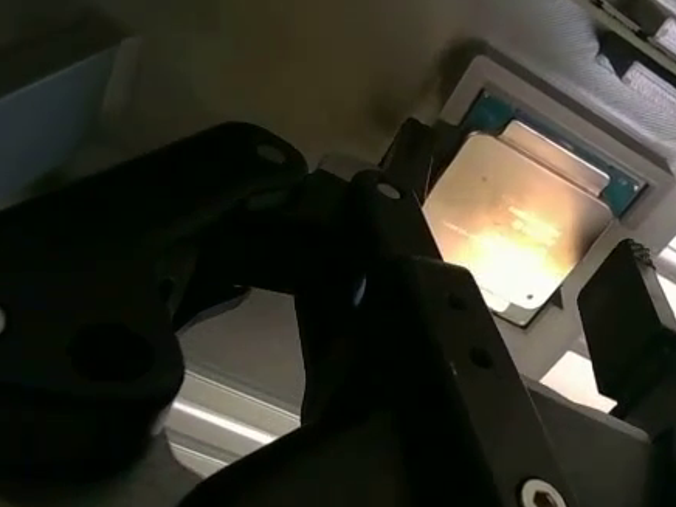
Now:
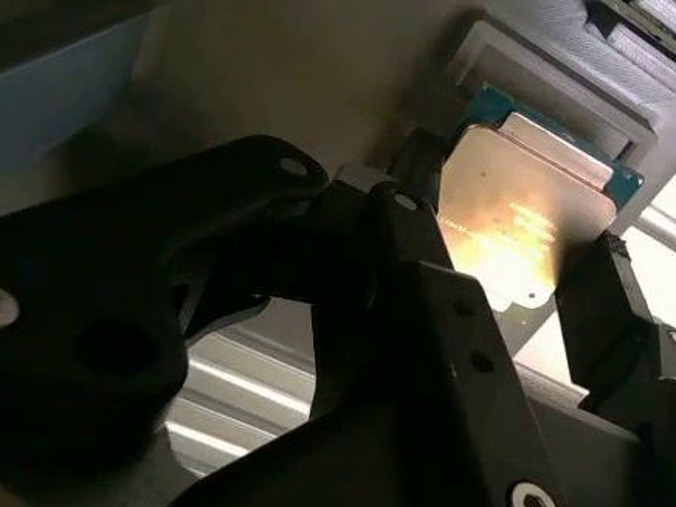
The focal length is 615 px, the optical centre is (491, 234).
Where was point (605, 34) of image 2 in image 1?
[619, 73]
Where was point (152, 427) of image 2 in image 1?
on the gripper
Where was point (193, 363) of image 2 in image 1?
hidden
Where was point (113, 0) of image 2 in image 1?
[76, 34]
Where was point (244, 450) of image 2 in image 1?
hidden
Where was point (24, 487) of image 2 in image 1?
on the gripper
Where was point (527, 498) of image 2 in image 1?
on the gripper
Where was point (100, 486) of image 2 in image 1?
on the gripper
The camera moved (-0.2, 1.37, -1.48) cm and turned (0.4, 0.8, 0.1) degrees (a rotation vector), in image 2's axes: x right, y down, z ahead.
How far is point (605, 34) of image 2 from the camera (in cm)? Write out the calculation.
In image 1: (619, 73)
Lens distortion: small
With the camera's turn undone = (619, 73) rotated by (-0.4, -0.8, -0.1) degrees = (610, 78)
Shift in y = 78 - 34 = 44 px
Pixels from centre = 78 - 234 = -156 px
Depth = (focal length · move down - pixels from centre · move ahead) / shift = (615 · 1.37 - (-156) · (-1.48)) / 44 = (842.55 - 230.88) / 44 = 611.67 / 44 = 13.9 cm
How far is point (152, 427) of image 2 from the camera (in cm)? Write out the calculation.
In image 1: it moves with the camera, so can't triangulate
Depth by eye ≈ 6.3 cm
